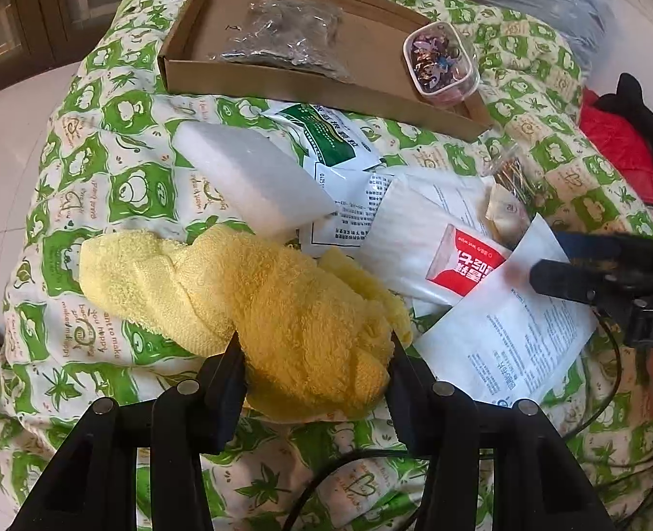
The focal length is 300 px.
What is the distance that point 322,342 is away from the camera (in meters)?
0.10

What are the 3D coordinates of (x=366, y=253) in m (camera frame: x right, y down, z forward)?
(0.025, -0.007, 0.187)

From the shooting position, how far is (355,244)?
0.19 metres

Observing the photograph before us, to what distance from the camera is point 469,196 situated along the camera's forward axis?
233 millimetres

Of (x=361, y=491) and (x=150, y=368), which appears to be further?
(x=361, y=491)

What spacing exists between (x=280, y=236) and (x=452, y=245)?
0.11m

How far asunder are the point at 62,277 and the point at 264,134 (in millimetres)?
158

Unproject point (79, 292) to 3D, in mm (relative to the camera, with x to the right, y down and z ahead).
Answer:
(-126, 14, 114)

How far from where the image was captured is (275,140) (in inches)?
7.59

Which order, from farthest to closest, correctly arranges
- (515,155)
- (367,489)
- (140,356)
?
(515,155)
(367,489)
(140,356)

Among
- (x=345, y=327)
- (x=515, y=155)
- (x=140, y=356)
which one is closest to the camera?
(x=345, y=327)

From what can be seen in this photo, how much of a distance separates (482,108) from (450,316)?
0.23 m

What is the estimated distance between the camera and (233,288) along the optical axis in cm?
10.1

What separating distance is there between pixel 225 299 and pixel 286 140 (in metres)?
0.14

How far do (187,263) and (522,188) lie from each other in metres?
0.29

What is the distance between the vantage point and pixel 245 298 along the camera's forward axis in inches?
3.95

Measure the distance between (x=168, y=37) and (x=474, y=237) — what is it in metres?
0.25

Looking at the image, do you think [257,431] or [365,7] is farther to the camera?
[365,7]

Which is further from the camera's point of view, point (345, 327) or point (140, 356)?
point (140, 356)

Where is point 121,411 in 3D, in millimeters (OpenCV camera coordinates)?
(-59, 43, 64)

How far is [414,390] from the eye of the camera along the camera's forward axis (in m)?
0.08

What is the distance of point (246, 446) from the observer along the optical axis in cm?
12.3

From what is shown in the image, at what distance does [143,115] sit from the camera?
0.15m
